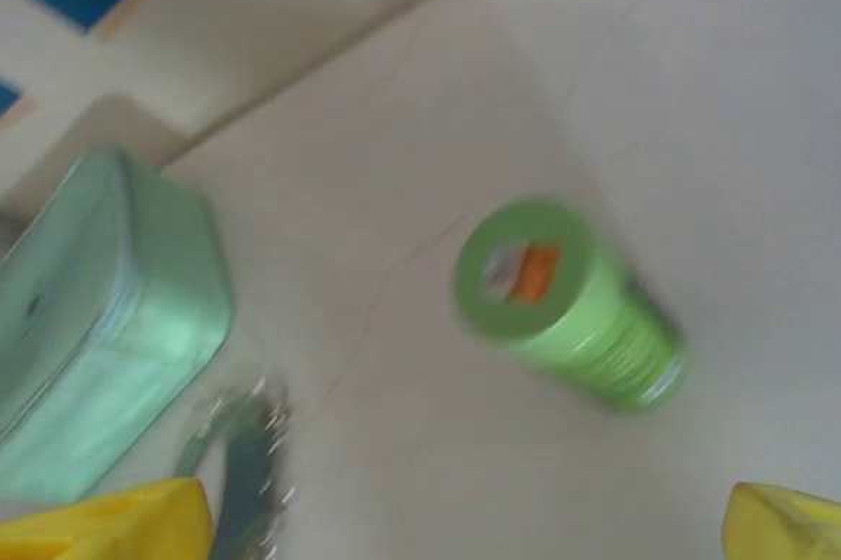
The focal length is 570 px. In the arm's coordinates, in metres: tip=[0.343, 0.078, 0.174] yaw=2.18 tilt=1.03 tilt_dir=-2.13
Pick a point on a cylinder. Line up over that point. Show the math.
Cylinder: at (572, 312)
Spot straight below the gripper: (699, 545)
Gap right in the picture ≈ -0.002 m
Gap up in the picture ≈ 0.057 m
Picture right, in the arm's axes = (cos(yaw), sin(yaw)) = (cos(2.18), sin(2.18)) = (-0.572, 0.820)
Picture up, in the arm's axes = (-sin(yaw), cos(yaw)) = (-0.820, -0.572)
Move = gap right · picture right + gap up · picture up = -0.002 · (-0.572, 0.820) + 0.057 · (-0.820, -0.572) = (-0.046, -0.034) m
Goal = tip + move = (0.343, 0.078) + (-0.046, -0.034) = (0.297, 0.044) m
Distance to move = √((-0.046)² + (-0.034)²) = 0.057 m
Lined up to begin with (within 0.02 m)? 0.057 ≥ 0.02, so no
